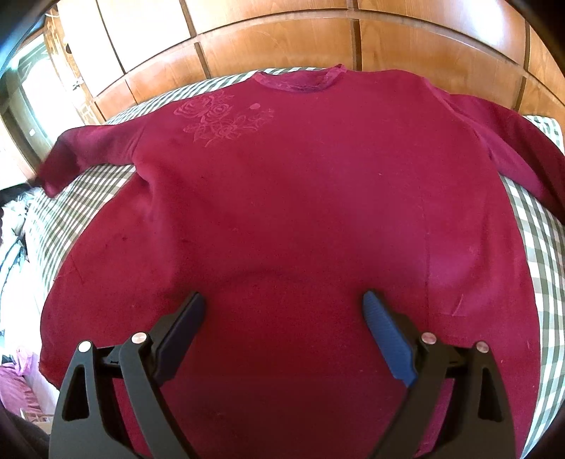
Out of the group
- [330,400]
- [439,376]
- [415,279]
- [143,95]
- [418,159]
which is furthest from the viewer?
[143,95]

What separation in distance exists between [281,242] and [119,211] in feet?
0.488

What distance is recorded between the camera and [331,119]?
16.6 centimetres

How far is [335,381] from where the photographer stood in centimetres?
8.1

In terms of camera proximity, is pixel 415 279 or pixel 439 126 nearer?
pixel 415 279

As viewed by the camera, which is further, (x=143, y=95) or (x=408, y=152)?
(x=143, y=95)

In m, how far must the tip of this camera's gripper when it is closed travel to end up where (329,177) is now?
0.082

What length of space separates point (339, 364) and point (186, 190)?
5.75 inches

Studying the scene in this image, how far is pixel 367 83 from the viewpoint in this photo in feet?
0.628

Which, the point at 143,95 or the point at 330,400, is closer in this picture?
the point at 330,400

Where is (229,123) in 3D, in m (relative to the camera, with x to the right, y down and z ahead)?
(-0.049, -0.108, 0.182)

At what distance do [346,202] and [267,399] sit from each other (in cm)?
11.6

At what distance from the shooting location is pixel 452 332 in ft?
0.261

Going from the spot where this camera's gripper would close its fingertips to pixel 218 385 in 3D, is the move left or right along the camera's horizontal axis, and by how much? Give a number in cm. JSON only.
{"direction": "left", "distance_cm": 3.2}

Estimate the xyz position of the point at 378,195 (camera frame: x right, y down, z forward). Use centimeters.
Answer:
(6.2, -2.6, 12.5)

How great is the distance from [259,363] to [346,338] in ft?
0.141

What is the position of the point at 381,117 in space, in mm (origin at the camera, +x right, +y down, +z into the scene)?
(92, -109, 160)

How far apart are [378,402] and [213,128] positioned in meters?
0.238

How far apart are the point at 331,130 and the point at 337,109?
0.036 meters

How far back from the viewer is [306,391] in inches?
3.16

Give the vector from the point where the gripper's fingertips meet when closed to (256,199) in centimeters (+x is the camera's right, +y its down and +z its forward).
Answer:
(-1.6, -6.0, 0.6)

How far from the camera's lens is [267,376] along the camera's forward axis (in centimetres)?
8.6

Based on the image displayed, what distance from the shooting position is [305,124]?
167mm

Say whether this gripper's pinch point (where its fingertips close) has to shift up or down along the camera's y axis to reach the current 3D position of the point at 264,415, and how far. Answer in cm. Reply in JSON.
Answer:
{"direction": "down", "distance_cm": 4.7}

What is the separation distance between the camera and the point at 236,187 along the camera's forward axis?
14.2cm

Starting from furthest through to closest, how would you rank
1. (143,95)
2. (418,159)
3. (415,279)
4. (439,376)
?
(143,95)
(418,159)
(415,279)
(439,376)

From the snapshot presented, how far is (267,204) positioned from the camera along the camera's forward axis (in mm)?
133
